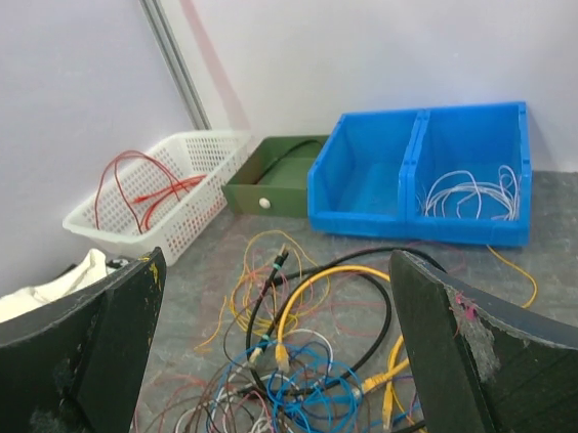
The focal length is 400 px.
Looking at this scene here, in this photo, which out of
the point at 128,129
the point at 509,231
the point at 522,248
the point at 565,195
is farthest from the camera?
the point at 128,129

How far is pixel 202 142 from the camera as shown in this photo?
910mm

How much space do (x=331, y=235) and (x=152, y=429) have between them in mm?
376

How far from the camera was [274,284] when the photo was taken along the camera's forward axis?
61.5 cm

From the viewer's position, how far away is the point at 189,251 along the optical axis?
2.428 feet

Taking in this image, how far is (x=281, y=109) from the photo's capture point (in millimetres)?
878

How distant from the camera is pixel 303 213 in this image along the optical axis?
0.716 metres

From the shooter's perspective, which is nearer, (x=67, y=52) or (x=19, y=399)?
(x=19, y=399)

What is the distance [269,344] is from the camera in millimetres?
523

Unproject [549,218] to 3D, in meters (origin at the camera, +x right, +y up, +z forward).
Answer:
(0.376, -0.003, 0.579)

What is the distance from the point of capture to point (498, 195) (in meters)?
0.630

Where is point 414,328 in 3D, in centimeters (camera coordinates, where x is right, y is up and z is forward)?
(3.9, -3.5, 12.6)

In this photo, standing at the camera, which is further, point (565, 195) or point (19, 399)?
point (565, 195)

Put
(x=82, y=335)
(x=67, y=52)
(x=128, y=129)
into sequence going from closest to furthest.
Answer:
(x=82, y=335), (x=67, y=52), (x=128, y=129)

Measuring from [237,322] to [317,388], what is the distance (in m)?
0.164

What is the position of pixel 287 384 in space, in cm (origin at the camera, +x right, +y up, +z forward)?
(-0.2, -19.9, 47.9)

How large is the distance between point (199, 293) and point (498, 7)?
0.622 m

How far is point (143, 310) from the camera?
0.127 m

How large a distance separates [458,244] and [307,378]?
0.290m

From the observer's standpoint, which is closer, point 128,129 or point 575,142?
point 575,142

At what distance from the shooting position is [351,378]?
18.53 inches

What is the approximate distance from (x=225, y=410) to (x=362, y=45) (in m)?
0.614

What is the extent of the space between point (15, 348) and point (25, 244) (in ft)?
2.547
